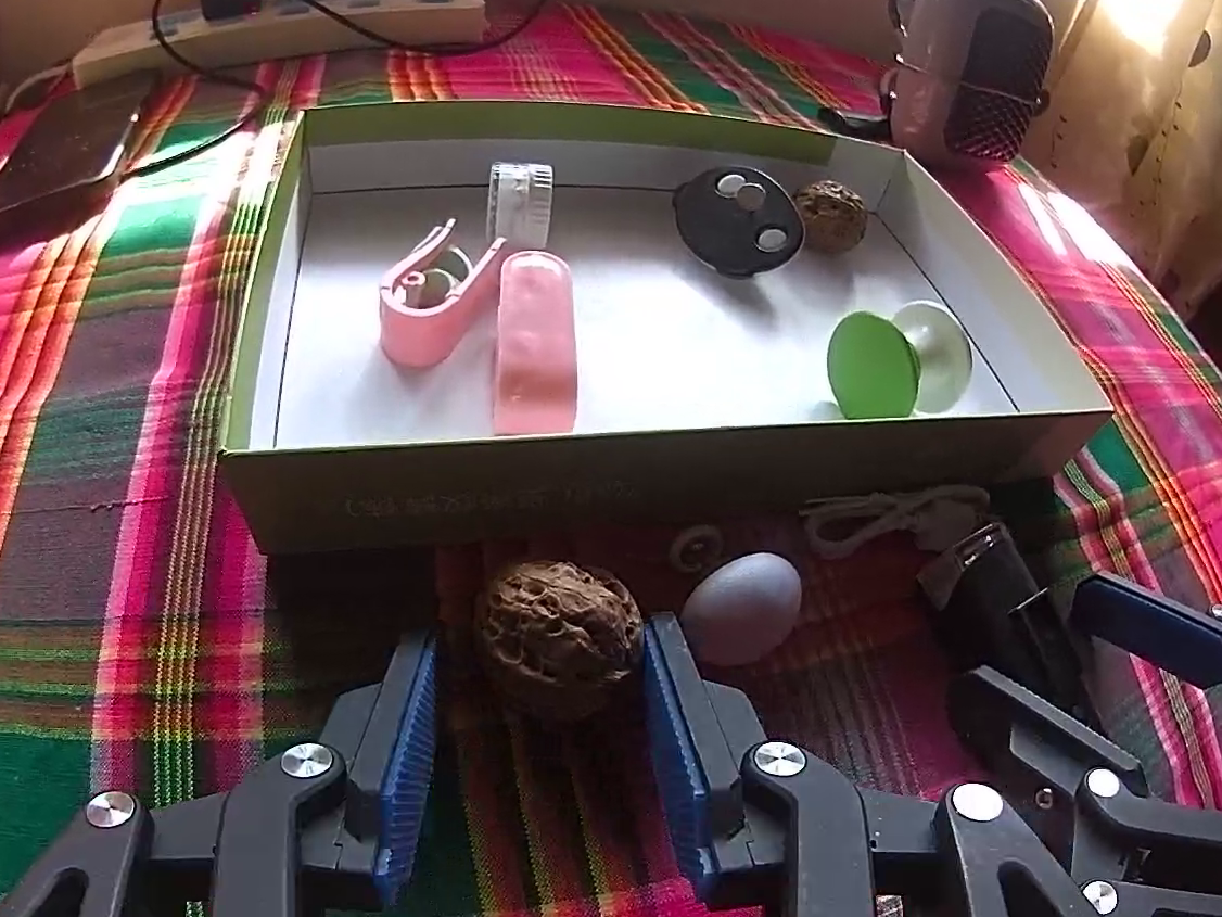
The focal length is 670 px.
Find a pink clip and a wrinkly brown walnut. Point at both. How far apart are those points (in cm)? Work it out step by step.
Pink clip: at (535, 319), depth ≈ 15.0 cm
Wrinkly brown walnut: at (559, 627), depth ≈ 10.7 cm
Difference across the image ≈ 6.0 cm
Depth difference = 15.0 - 10.7 = 4.3 cm
Straight-line distance = sqrt(difference across the image^2 + depth difference^2) = sqrt(6.0^2 + 4.3^2) = 7.4 cm
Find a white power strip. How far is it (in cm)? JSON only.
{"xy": [408, 11], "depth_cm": 31.4}
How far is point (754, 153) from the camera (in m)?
0.226
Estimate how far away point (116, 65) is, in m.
0.280
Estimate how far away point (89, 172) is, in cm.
20.3
